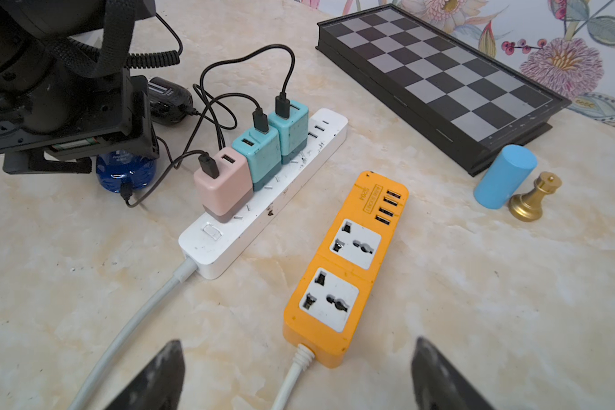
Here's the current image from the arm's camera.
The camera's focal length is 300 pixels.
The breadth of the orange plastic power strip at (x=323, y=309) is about 4.9 centimetres.
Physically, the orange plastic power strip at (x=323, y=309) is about 16.0 centimetres in length.
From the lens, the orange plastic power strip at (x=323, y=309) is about 21.3 centimetres away.
